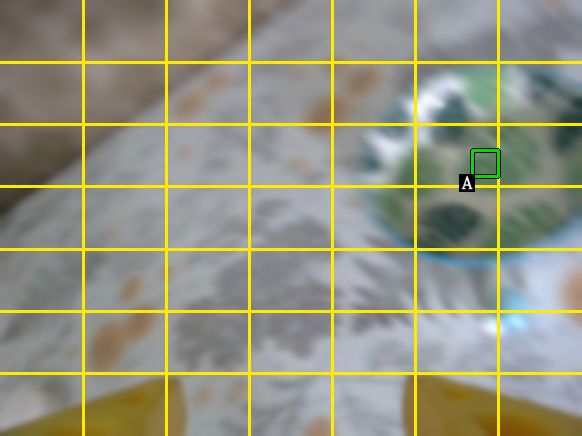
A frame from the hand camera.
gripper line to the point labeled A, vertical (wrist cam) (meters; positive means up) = 0.012
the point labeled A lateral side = right
